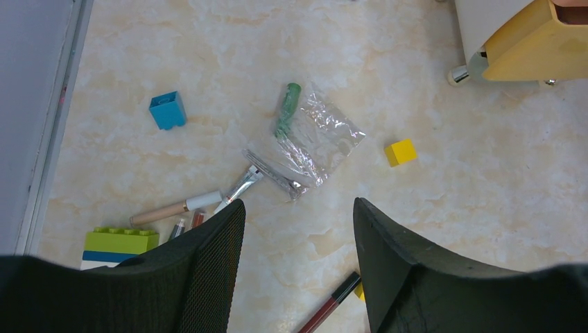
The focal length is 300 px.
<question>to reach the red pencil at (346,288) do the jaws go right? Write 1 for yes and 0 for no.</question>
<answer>1</answer>
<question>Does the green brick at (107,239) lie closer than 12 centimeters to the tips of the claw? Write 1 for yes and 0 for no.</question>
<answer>0</answer>
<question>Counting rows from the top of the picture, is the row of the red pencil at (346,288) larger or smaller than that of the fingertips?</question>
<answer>The row number is larger for the red pencil at (346,288).</answer>
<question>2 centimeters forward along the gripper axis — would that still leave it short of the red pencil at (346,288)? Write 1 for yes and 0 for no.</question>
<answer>1</answer>
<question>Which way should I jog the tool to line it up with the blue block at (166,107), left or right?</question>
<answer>Compared with the jaws, the blue block at (166,107) is off to the left.</answer>
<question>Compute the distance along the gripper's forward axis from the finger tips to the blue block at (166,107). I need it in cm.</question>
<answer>The remaining forward travel before the fingers are even with the blue block at (166,107) is 18.7 centimeters.</answer>
